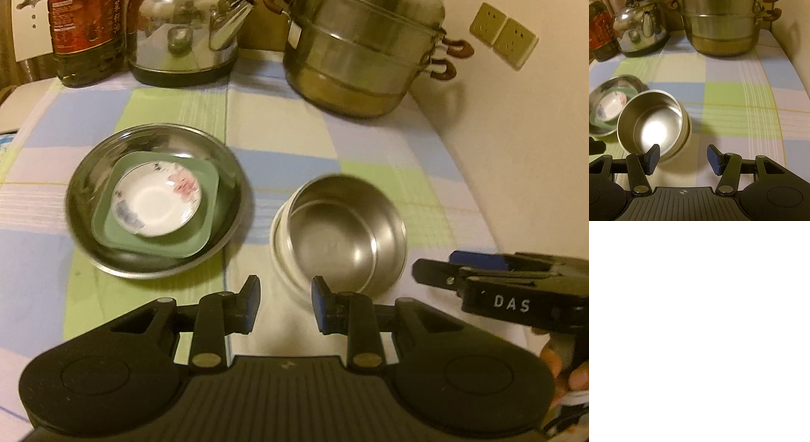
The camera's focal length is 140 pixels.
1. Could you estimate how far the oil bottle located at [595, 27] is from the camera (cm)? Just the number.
40.1
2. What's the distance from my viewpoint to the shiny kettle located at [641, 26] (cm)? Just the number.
41.3
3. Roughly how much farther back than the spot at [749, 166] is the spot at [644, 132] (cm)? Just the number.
16.2
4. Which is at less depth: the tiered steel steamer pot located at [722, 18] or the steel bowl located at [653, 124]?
steel bowl
